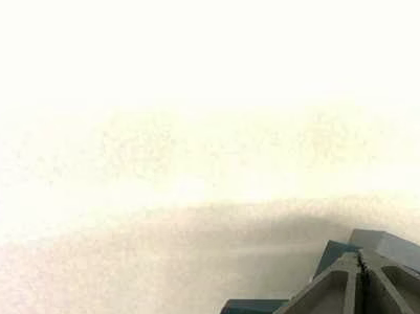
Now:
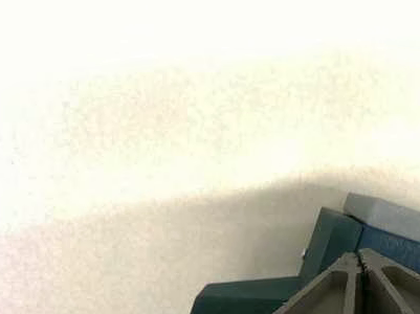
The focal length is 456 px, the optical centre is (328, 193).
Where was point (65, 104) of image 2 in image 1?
[104, 132]
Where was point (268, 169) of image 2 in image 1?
[282, 202]
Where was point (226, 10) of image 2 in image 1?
[255, 61]
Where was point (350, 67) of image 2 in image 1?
[360, 118]
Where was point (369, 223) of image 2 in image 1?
[376, 253]
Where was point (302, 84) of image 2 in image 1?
[317, 129]
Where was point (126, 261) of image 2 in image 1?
[145, 278]
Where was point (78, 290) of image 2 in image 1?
[97, 303]
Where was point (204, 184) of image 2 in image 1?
[223, 213]
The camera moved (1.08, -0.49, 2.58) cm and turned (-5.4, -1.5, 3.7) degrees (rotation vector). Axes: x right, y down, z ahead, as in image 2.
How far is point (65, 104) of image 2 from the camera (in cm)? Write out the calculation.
Match in image 1: (104, 132)
Lens distortion: small
Without the rotation = (104, 132) rotated by (5.4, 1.5, -3.7) degrees = (110, 103)
Parallax in x = 110 - 65 = 45 px
Pixels from centre = 110 - 328 = -218 px
Depth = (focal length * move right - pixels from centre * move ahead) / parallax = (456 * 1.08 - (-218) * 2.58) / 45 = (492.48 - (-562.44)) / 45 = 1054.92 / 45 = 23.4 cm
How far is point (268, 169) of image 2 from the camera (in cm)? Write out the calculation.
Match in image 1: (282, 202)
Lens distortion: small
Without the rotation = (282, 202) rotated by (5.4, 1.5, -3.7) degrees = (293, 162)
Parallax in x = 293 - 268 = 25 px
Pixels from centre = 293 - 328 = -35 px
Depth = (focal length * move right - pixels from centre * move ahead) / parallax = (456 * 1.08 - (-35) * 2.58) / 25 = (492.48 - (-90.3)) / 25 = 582.78 / 25 = 23.3 cm
